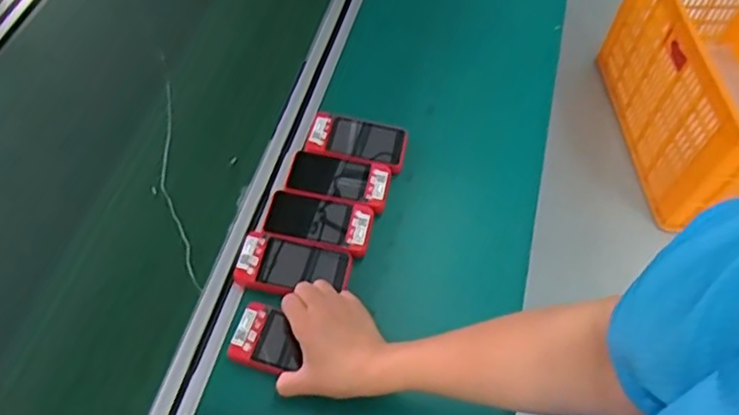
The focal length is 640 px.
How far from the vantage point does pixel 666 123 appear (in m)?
1.620

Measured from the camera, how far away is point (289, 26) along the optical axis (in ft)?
3.328

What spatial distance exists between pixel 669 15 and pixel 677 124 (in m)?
0.314

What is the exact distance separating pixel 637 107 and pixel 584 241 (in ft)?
1.491

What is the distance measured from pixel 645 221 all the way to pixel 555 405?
1.610m

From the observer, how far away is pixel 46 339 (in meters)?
0.736

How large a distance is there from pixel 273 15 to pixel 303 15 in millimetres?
68

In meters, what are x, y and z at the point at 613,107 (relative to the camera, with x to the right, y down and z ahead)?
(0.720, -0.295, 1.887)

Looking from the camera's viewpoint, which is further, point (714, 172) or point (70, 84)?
point (714, 172)

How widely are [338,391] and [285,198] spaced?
25.1cm

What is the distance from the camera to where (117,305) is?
77.3cm

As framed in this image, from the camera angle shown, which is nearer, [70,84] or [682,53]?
[70,84]

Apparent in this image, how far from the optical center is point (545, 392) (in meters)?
0.452

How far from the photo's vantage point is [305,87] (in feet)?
2.803

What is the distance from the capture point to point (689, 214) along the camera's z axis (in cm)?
158.4

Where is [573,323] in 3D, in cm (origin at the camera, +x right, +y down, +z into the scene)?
(14.3, 8.1, 44.7)

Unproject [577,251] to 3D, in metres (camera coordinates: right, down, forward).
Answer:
(0.661, 0.140, 2.032)

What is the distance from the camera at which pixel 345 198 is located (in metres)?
0.744

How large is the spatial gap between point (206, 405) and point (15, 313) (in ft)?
0.957

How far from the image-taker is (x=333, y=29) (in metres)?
0.924

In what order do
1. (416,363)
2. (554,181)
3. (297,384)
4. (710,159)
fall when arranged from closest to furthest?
(416,363) < (297,384) < (710,159) < (554,181)

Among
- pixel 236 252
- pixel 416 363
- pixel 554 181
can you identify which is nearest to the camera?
pixel 416 363
